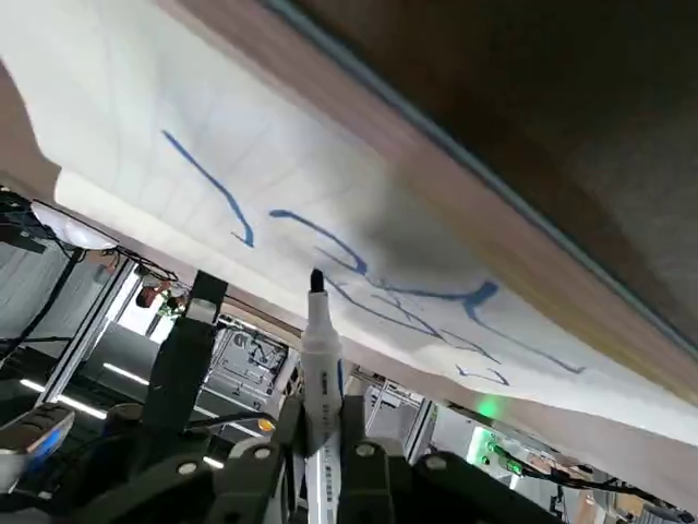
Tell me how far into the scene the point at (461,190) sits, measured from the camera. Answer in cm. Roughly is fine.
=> It's about 6 cm away.
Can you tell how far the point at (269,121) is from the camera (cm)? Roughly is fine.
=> I'd estimate 6 cm.
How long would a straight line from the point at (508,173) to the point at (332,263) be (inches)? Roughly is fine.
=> Straight line: 3 in.
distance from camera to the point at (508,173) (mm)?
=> Estimated at 54 mm.
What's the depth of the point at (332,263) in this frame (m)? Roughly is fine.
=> I'd say 0.12 m.
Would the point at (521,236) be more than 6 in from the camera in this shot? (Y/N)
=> N
